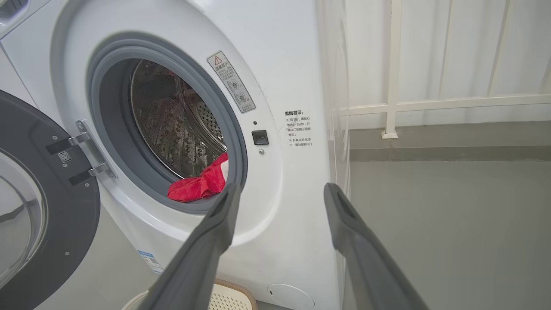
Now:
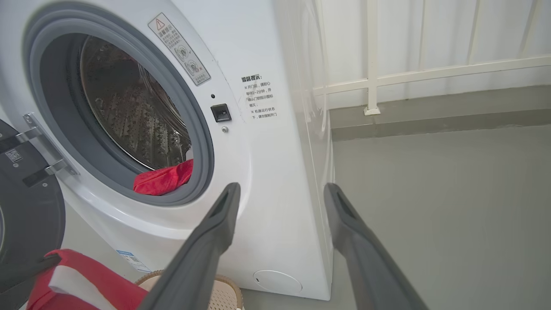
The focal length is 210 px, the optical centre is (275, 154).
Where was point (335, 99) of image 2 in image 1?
[354, 121]
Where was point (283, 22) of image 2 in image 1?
[326, 69]
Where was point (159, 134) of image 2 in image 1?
[187, 144]
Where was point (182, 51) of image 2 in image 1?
[234, 83]
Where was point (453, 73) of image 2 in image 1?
[472, 104]
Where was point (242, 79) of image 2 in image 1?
[286, 113]
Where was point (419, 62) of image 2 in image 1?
[439, 91]
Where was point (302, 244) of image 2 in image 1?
[320, 262]
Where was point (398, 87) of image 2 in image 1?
[417, 113]
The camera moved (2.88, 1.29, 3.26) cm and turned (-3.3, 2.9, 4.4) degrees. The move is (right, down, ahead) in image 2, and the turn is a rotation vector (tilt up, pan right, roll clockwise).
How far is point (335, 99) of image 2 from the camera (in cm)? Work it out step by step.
Match in image 1: (354, 121)
Lens distortion: small
With the camera's turn undone = (354, 121) rotated by (3.3, -2.9, -4.4) degrees = (340, 104)
Shift in x = 340 − 335 = 5 px, too small to triangulate
Depth by eye ≈ 102.4 cm
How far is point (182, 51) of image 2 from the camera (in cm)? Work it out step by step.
Match in image 1: (234, 83)
Lens distortion: small
With the camera's turn undone = (234, 83) rotated by (3.3, -2.9, -4.4) degrees = (216, 72)
Shift in x = 216 − 182 = 34 px
Pixels from centre = 216 − 275 = -59 px
Depth = (focal length × move right − pixels from centre × move ahead) / shift = (210 × 2.88 − (-59) × 3.26) / 34 = (604.8 − (-192.34)) / 34 = 797.14 / 34 = 23.4 cm
